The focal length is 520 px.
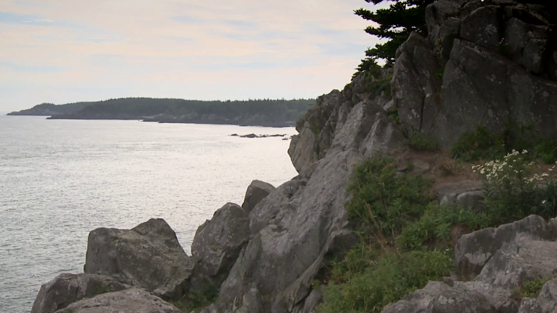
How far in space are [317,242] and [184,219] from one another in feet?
93.2

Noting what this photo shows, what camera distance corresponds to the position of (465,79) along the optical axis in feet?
54.2

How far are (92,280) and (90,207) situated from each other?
32.2 meters

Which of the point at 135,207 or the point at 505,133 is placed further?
the point at 135,207

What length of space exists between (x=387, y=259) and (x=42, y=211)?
138ft

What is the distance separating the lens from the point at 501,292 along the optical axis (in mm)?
7795

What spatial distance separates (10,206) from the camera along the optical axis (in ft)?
159

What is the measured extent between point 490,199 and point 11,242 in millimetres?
34863

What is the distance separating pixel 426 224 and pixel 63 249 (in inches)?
1149

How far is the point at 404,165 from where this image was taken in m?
15.5

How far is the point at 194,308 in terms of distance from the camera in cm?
1825

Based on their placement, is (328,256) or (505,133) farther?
(505,133)

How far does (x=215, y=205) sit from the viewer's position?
46.1 m

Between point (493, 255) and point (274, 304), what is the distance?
6602 mm

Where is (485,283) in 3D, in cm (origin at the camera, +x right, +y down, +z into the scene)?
(351, 216, 868)

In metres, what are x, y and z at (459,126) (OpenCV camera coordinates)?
(5.81, -0.94, 16.48)

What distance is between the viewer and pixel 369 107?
19.0 m

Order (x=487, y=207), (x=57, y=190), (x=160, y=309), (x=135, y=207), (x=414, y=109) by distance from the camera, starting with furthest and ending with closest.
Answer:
(x=57, y=190) → (x=135, y=207) → (x=414, y=109) → (x=160, y=309) → (x=487, y=207)

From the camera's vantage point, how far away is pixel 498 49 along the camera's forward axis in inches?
658

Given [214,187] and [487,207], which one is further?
[214,187]

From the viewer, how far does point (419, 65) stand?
58.6 ft

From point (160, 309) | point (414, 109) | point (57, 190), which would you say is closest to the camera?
point (160, 309)

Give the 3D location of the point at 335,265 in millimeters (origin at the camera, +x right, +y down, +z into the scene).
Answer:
(1393, 2677, 12567)
